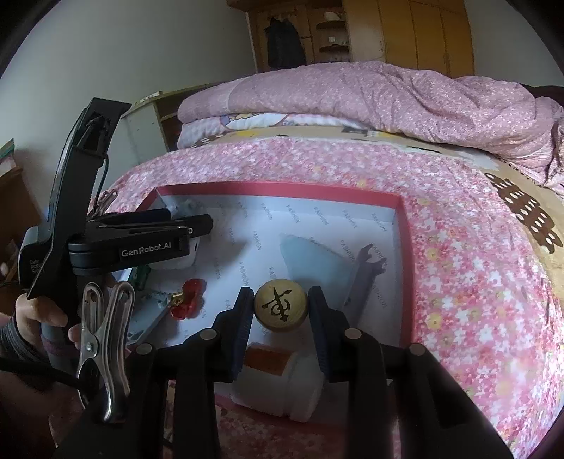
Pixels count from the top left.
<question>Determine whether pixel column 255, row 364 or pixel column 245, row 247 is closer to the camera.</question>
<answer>Pixel column 255, row 364.</answer>
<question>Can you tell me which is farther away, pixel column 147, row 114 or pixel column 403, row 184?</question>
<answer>Pixel column 147, row 114.</answer>
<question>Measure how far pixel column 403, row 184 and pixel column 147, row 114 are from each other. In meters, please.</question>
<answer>1.493 m.</answer>
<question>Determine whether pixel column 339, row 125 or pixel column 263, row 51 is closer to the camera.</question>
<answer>Pixel column 339, row 125.</answer>
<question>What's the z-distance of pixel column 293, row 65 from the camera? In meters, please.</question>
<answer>2.399 m.</answer>
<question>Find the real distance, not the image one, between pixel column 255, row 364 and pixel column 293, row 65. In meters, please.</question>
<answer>3.435 m.</answer>
